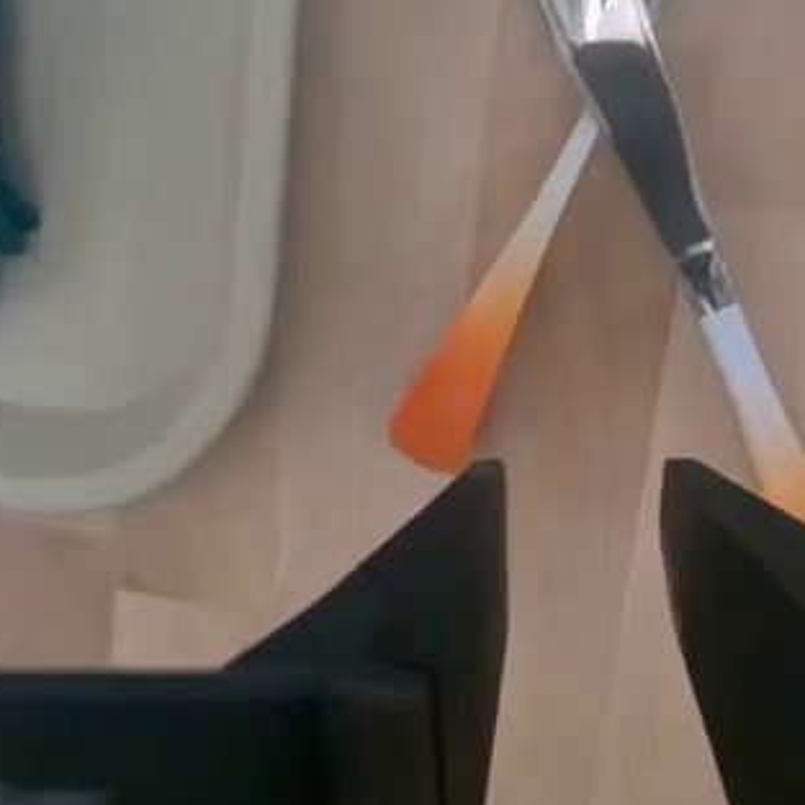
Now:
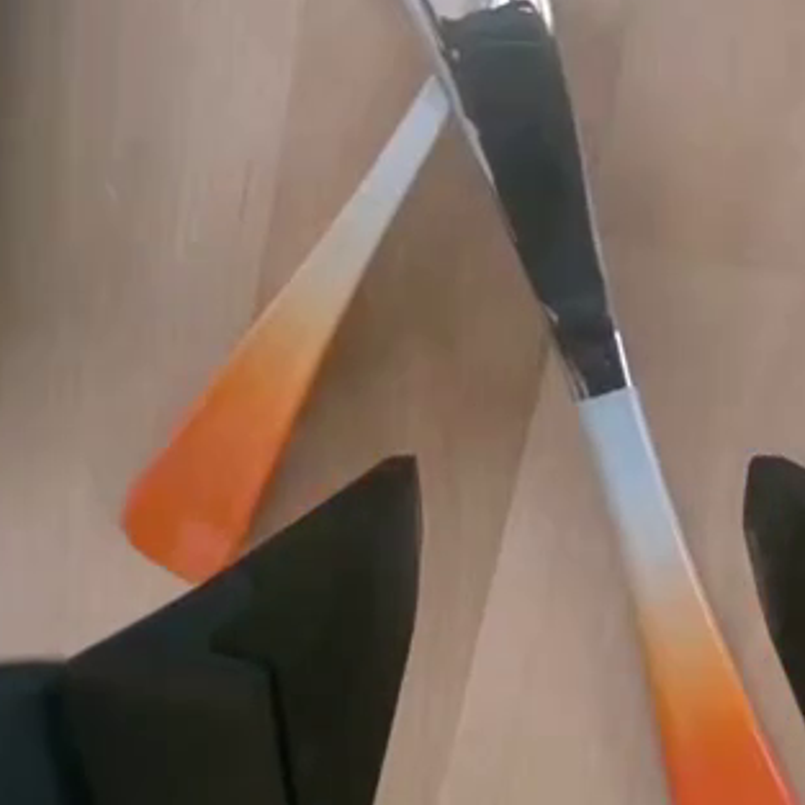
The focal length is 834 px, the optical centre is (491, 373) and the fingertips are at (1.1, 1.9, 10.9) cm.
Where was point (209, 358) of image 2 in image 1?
[444, 320]
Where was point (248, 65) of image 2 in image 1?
[459, 117]
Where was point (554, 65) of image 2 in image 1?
[657, 74]
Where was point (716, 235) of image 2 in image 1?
[788, 190]
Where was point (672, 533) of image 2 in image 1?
[774, 408]
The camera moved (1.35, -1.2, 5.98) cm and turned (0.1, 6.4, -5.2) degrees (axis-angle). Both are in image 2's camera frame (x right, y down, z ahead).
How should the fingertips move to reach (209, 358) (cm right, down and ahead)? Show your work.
In image 1: (444, 320)
Lens distortion: small
With the camera's turn undone = (444, 320) rotated by (-0.1, -6.4, 5.2) degrees = (355, 312)
Disparity in x = 355 - 209 = 146 px
Pixels from centre = 355 - 491 = -136 px
Depth = (focal length * move right - pixels from centre * move ahead) / disparity = (834 * 1.35 - (-136) * 5.98) / 146 = (1125.9 - (-813.28)) / 146 = 1939.18 / 146 = 13.3 cm
Right of the camera = (x - centre x) * depth / focal length = (209 - 491) * 13.3 / 834 = -4.5 cm
Down from the camera = (y - centre y) * depth / focal length = (358 - 373) * 13.3 / 834 = -0.2 cm
Offset = (right, down, depth) - fingertips = (-4.5, -0.2, 13.3) - (1.1, 1.9, 10.9) = (-5.6, -2.1, 2.4) cm
Would closing now pinch that exact spot? no
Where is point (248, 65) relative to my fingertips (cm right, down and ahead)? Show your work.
In image 1: (459, 117)
Lens distortion: small
With the camera's turn undone = (459, 117) rotated by (-0.1, -6.4, 5.2) degrees = (389, 110)
Disparity in x = 389 - 248 = 141 px
Pixels from centre = 389 - 491 = -102 px
Depth = (focal length * move right - pixels from centre * move ahead) / disparity = (834 * 1.35 - (-102) * 5.98) / 141 = (1125.9 - (-609.96)) / 141 = 1735.86 / 141 = 12.3 cm
Right of the camera = (x - centre x) * depth / focal length = (248 - 491) * 12.3 / 834 = -3.6 cm
Down from the camera = (y - centre y) * depth / focal length = (65 - 373) * 12.3 / 834 = -4.5 cm
Offset = (right, down, depth) - fingertips = (-3.6, -4.5, 12.3) - (1.1, 1.9, 10.9) = (-4.7, -6.4, 1.4) cm
Would closing now pinch that exact spot? no
